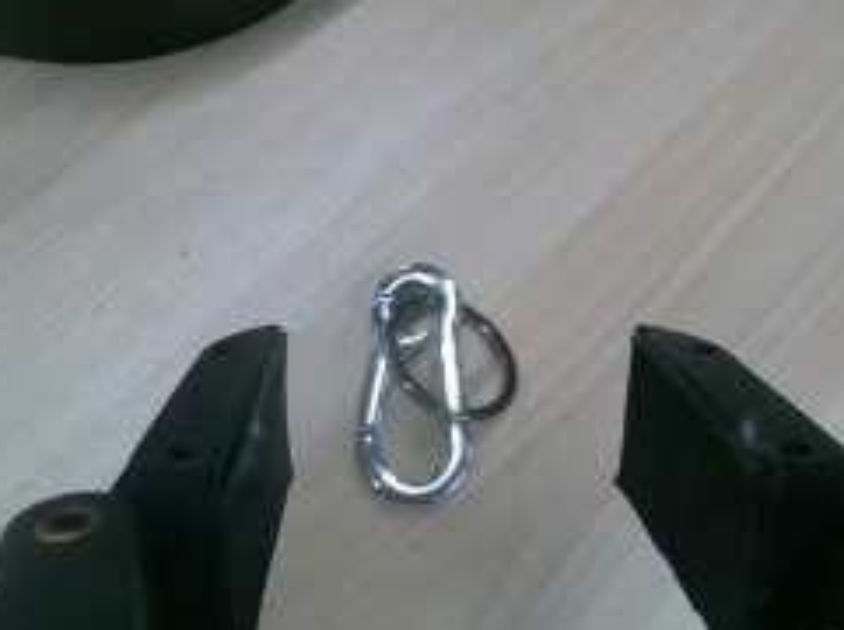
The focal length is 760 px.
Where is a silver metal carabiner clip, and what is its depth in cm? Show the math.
Pixel: (418, 285)
Edge pixels: (424, 501), (452, 282)
Apparent size = sqrt((452 - 424)**2 + (501 - 282)**2) = 221 px
Physical size ~ 4.7 cm
Distance = focal length * physical size / apparent size = 760 * 4.7 / 221 = 16.2 cm
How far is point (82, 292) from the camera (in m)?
0.155
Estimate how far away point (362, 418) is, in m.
0.158
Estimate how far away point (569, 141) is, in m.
0.176
